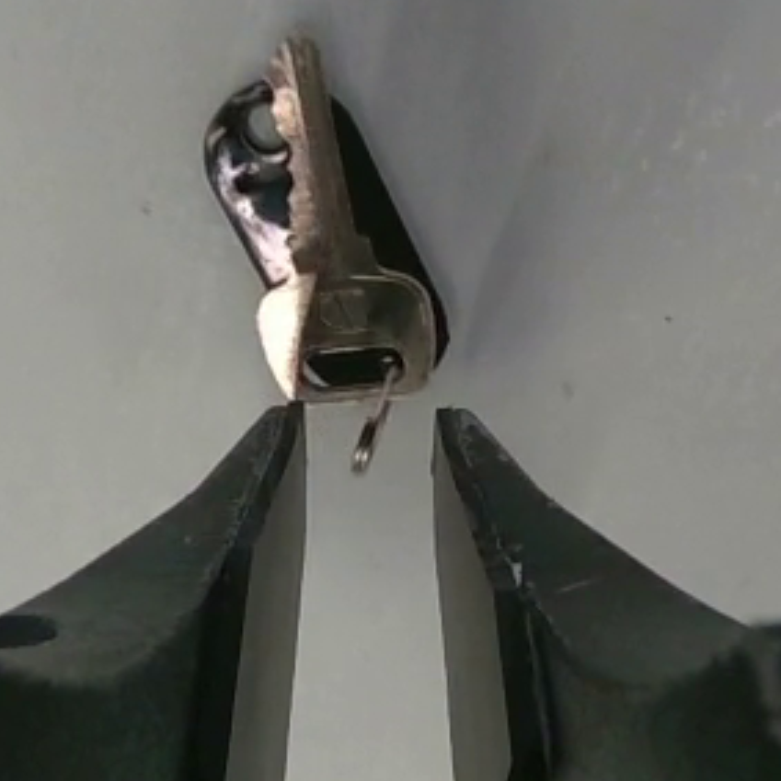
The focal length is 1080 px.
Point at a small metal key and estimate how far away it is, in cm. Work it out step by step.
Pixel: (349, 315)
Edge pixels: (238, 91), (389, 404)
Apparent span = √((389 − 238)² + (404 − 91)²) = 348 px
Physical span ≈ 5.0 cm
Depth = focal length × physical span ÷ apparent span = 1080 × 5.0 ÷ 348 = 15.5 cm
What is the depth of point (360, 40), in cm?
14.7
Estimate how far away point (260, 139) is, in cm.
15.0
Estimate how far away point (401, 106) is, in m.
0.15
